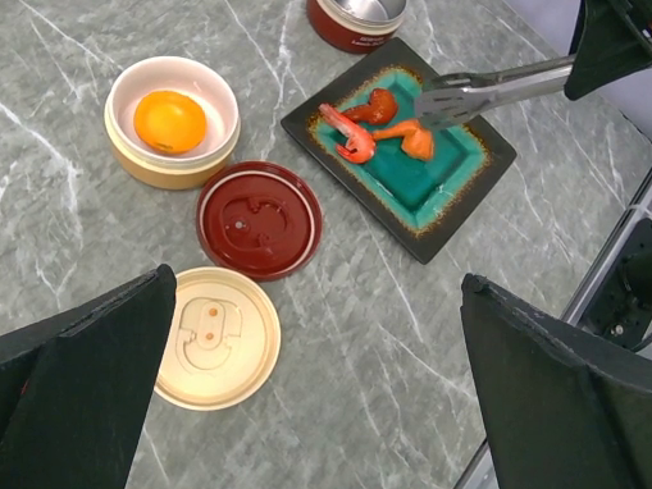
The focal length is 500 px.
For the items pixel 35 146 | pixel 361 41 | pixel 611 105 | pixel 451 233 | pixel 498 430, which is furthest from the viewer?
pixel 611 105

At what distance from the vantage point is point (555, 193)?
61.8 cm

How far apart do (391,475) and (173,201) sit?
0.312 meters

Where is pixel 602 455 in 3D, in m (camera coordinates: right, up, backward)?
(0.040, -0.030, -0.071)

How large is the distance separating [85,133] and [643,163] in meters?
0.714

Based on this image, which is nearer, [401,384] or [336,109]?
[401,384]

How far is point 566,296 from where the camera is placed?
56.7 centimetres

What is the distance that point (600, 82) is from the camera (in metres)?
0.438

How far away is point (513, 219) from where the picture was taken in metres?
0.582

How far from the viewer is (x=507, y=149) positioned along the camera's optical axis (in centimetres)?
58.4

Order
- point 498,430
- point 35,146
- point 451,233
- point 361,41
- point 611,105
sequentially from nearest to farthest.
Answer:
point 498,430 → point 35,146 → point 451,233 → point 361,41 → point 611,105

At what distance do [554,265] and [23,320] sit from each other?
0.534 metres

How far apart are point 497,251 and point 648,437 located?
0.522 m

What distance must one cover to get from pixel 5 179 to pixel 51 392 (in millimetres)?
415

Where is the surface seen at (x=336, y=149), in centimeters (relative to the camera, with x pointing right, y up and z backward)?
(1.1, 10.0, -52.0)

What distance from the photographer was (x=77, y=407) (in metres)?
0.097

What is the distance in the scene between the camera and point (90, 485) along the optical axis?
103 millimetres

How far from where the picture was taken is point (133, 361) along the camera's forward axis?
12.2 cm

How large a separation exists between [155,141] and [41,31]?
18.2cm

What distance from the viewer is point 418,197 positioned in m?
0.538

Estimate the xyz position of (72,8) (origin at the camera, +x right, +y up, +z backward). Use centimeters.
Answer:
(-26.0, 24.2, -50.4)

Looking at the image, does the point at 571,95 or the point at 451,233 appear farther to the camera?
the point at 451,233

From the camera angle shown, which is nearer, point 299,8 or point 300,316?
point 300,316
